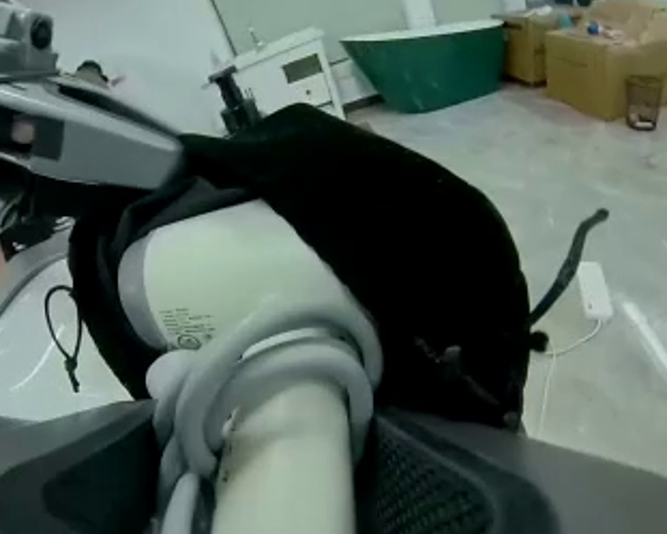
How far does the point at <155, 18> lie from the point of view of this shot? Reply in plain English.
The distance between the camera and the point at <155, 18> comes out to 2.13 meters.
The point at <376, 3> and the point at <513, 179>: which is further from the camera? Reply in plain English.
Between the point at <376, 3> and the point at <513, 179>, the object deeper in the scene is the point at <376, 3>.
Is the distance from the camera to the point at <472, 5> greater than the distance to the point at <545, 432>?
yes
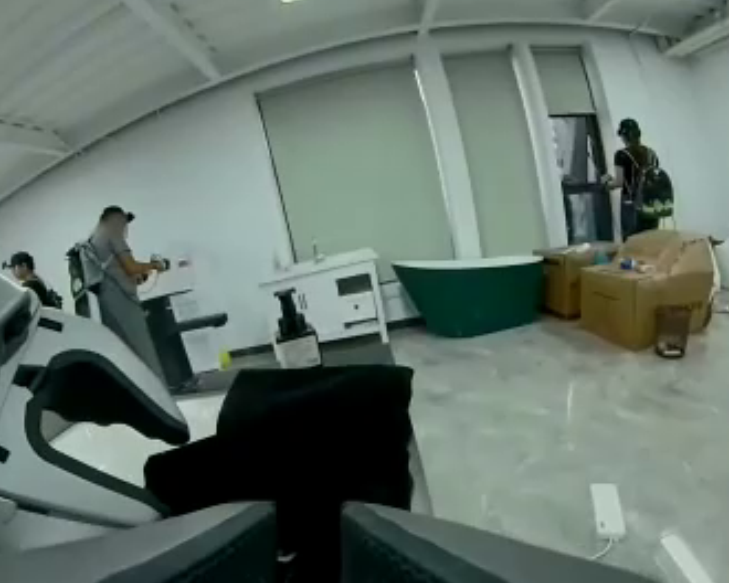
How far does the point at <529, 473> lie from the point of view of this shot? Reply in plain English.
The distance between the camera and the point at <529, 473> comes out to 1.15 meters.
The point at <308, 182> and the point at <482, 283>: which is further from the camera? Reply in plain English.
Between the point at <308, 182> and the point at <482, 283>, the object deeper in the scene is the point at <308, 182>.
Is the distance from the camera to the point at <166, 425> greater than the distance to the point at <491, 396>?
no
